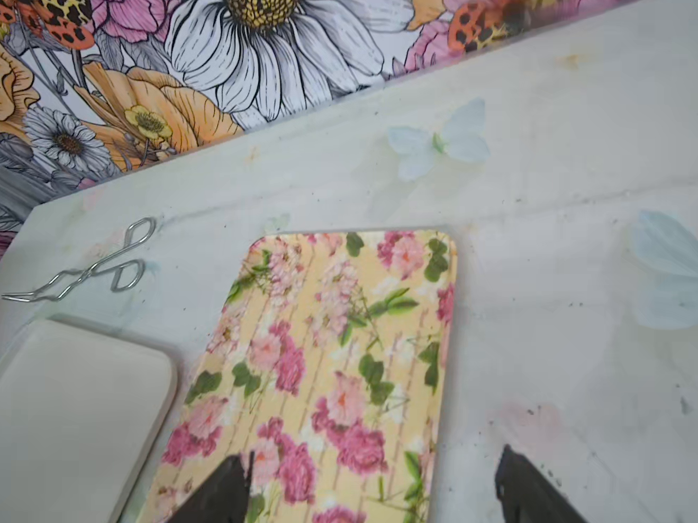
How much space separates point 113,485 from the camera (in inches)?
12.57

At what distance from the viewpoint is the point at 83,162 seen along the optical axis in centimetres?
66.6

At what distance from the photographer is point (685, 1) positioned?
0.31m

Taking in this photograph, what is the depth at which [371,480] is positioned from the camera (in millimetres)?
229

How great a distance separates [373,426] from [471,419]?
0.07 meters

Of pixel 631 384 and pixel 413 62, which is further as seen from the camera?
pixel 413 62

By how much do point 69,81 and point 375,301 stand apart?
1.813 feet

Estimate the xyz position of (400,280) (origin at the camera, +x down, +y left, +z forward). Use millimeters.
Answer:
(15, -44, 292)

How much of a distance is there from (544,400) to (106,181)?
781 mm

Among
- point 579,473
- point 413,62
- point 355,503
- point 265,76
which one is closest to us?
point 579,473

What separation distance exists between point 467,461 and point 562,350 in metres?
0.09

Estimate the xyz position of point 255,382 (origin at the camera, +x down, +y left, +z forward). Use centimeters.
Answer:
(9.5, 7.7, 30.5)

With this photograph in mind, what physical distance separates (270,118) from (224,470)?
0.53 m

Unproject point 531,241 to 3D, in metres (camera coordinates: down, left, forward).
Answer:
(-0.014, -0.141, 0.264)

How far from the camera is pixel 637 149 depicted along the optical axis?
262 mm

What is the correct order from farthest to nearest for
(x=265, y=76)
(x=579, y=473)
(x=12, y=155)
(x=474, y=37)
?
(x=12, y=155) > (x=265, y=76) > (x=474, y=37) > (x=579, y=473)

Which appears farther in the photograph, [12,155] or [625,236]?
[12,155]

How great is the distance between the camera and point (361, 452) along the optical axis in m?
0.24

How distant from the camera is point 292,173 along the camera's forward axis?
17.04 inches

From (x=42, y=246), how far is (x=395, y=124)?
0.61 meters

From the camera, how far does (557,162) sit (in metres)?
0.29

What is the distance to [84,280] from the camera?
0.51 meters

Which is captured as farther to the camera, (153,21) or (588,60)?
(153,21)
